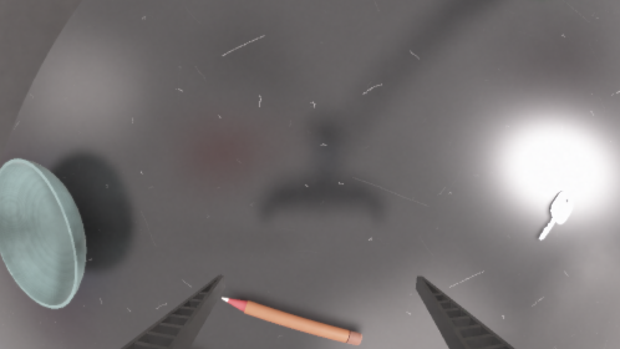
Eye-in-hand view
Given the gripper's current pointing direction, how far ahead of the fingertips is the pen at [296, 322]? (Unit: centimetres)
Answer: Roughly 5.4 centimetres ahead of the tips.
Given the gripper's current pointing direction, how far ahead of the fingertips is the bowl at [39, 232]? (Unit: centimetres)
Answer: Roughly 6.0 centimetres ahead of the tips.
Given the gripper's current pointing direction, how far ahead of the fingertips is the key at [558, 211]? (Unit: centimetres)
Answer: Roughly 5.7 centimetres ahead of the tips.
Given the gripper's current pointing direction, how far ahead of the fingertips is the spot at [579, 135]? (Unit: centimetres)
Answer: Roughly 5.9 centimetres ahead of the tips.
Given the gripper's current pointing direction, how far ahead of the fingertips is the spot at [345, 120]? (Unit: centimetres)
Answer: Roughly 6.1 centimetres ahead of the tips.
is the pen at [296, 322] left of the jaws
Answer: Yep
